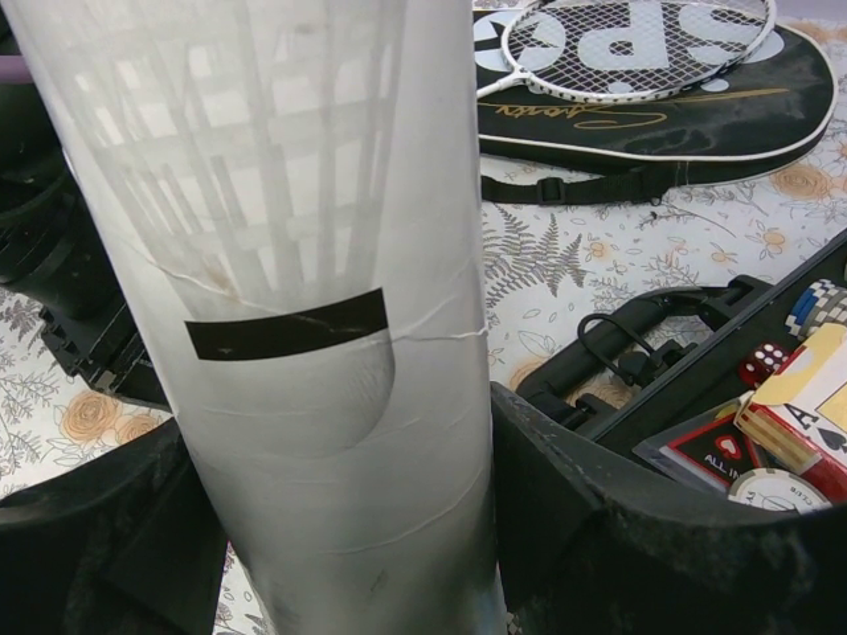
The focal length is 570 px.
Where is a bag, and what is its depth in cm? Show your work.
Location: (723, 132)
Edge pixels: (521, 159), (835, 87)
Apparent size = sqrt((835 - 521)^2 + (159 - 87)^2) = 322 px
Physical size ≈ 24.4 cm
Depth = focal length * physical size / apparent size = 570 * 24.4 / 322 = 43.2 cm
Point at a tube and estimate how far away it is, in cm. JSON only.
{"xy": [262, 118], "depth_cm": 6.0}
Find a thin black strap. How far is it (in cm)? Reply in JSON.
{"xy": [637, 185], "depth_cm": 41.4}
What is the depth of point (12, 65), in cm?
17.7
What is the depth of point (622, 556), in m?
0.066
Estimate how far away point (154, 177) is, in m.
0.063
